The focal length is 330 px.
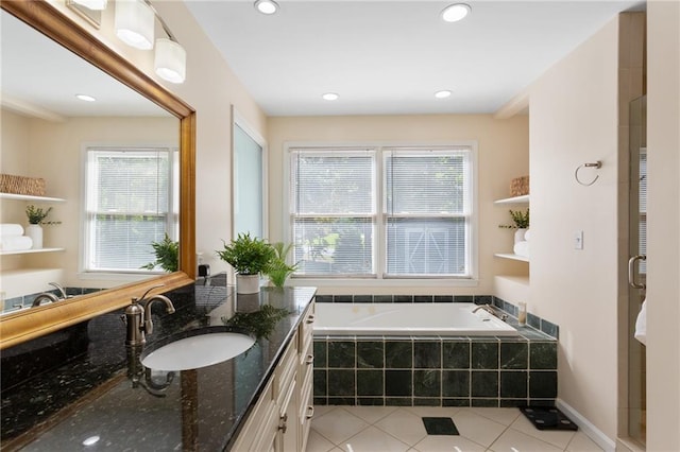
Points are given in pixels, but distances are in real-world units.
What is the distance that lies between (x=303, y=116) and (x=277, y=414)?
2.97m

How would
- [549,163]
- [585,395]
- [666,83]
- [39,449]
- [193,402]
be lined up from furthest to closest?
[549,163] > [585,395] > [666,83] > [193,402] > [39,449]

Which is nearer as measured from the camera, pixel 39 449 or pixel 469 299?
pixel 39 449

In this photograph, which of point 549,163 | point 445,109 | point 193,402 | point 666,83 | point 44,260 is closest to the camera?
point 193,402

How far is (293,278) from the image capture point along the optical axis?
139 inches

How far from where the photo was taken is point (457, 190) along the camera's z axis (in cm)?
349

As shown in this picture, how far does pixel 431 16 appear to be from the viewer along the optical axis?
1853mm

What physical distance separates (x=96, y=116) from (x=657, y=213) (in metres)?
2.05

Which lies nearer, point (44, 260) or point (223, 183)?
point (44, 260)

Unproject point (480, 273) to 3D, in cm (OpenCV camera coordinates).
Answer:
(145, 49, 342)

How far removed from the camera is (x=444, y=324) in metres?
3.34

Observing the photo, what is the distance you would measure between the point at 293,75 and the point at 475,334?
2363mm

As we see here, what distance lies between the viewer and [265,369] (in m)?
0.92

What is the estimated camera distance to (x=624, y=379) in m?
1.85

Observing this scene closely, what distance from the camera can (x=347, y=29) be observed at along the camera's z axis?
196 centimetres

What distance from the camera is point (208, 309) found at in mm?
1568

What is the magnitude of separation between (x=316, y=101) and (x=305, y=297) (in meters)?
1.98

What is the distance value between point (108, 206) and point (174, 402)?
80 cm

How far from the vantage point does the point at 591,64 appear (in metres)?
2.06

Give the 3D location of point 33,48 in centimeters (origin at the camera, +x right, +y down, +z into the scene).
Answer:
(-84, -49, 91)

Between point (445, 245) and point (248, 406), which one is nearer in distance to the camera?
point (248, 406)

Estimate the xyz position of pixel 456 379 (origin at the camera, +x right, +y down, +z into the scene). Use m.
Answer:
(0.83, 1.10, 2.38)

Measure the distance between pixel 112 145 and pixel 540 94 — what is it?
113 inches
